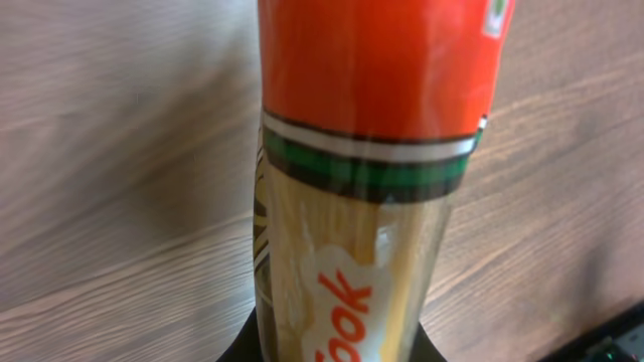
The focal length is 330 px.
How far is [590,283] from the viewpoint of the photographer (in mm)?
447

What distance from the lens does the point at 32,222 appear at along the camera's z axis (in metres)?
0.247

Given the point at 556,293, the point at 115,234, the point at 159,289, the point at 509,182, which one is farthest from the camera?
the point at 556,293

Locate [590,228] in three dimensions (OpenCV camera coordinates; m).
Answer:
(0.348, 0.061, 0.422)

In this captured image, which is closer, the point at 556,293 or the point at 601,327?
the point at 556,293

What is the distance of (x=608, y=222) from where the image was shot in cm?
42.9

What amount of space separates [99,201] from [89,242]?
0.118ft

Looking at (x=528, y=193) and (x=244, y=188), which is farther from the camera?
(x=528, y=193)

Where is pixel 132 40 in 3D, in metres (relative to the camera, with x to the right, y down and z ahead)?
(-0.140, -0.104, 0.238)

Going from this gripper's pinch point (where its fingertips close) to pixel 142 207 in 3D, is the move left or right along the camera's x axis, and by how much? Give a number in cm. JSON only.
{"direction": "left", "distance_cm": 14.7}

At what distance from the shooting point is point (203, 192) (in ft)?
0.908

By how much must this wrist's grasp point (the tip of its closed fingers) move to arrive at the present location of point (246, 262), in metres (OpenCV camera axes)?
(-0.071, 0.041, 0.207)

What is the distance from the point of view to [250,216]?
0.293 m

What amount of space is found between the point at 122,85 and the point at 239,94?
86 millimetres

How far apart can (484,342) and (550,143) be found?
26.0 centimetres

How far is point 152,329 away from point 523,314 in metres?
0.440

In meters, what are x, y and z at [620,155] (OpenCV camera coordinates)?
(0.373, -0.034, 0.406)

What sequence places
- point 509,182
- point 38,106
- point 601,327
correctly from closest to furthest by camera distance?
1. point 38,106
2. point 509,182
3. point 601,327

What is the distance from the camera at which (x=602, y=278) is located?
451mm

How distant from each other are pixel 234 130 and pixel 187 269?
13.1 centimetres

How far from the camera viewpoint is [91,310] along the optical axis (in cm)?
27.3

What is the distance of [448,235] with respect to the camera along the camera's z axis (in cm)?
36.0

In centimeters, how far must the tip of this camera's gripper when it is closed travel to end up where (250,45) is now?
22.6

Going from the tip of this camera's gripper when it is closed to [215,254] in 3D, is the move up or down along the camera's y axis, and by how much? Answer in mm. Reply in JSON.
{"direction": "down", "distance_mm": 31}

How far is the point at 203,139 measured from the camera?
26.7 centimetres

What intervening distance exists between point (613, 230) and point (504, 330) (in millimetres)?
201

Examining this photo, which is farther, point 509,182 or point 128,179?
point 509,182
